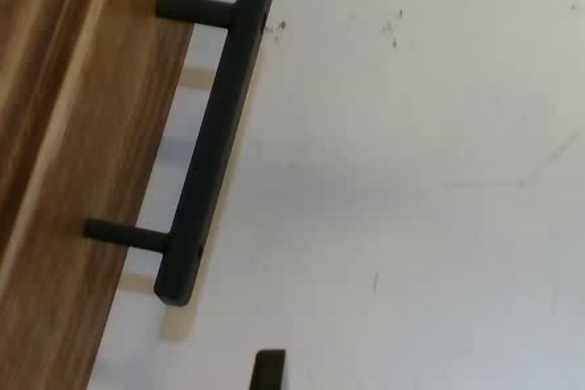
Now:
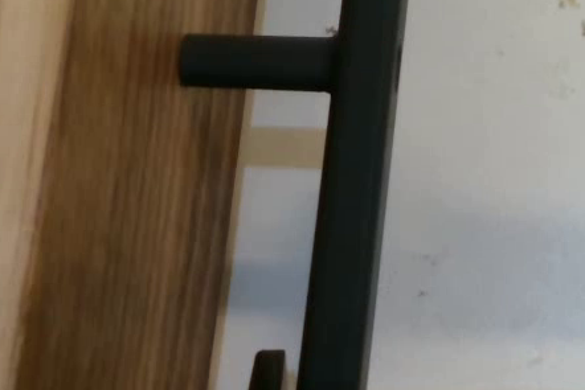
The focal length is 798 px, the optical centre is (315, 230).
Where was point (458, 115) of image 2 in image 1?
[325, 77]
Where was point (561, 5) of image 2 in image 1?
[385, 30]
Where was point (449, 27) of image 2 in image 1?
[326, 32]
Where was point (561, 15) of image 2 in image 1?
[384, 34]
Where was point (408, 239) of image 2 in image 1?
[289, 137]
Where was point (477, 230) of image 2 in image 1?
[326, 136]
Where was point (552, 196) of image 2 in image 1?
[367, 122]
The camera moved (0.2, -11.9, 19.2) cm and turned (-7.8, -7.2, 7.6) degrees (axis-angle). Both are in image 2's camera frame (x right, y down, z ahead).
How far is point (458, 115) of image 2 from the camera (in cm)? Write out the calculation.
Same point in image 1: (325, 77)
Lens distortion: small
Without the rotation = (325, 77) rotated by (7.8, 7.2, -7.6) degrees = (399, -48)
Disparity in y = -48 - 115 = -163 px
Pixels from centre = -48 - 230 = -278 px
Depth = (focal length · move down - pixels from centre · move ahead) / disparity = (798 · (-11.9) - (-278) · 19.2) / (-163) = (-9496.2 - (-5337.6)) / (-163) = -4158.6 / (-163) = 25.5 cm
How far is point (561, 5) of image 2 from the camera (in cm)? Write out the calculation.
Same point in image 1: (385, 30)
Lens distortion: small
Without the rotation = (385, 30) rotated by (7.8, 7.2, -7.6) degrees = (457, -110)
Disparity in y = -110 - 5 = -115 px
Pixels from centre = -110 - 230 = -340 px
Depth = (focal length · move down - pixels from centre · move ahead) / disparity = (798 · (-11.9) - (-340) · 19.2) / (-115) = (-9496.2 - (-6528)) / (-115) = -2968.2 / (-115) = 25.8 cm
